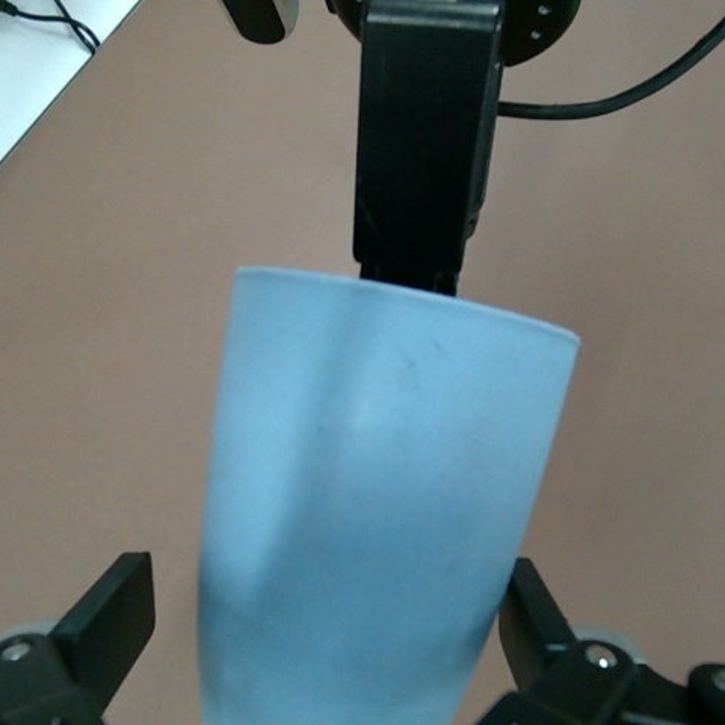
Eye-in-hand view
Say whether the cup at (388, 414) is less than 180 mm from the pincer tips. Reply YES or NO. YES
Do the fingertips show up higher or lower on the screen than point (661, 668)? higher
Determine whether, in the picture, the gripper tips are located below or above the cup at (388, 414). below
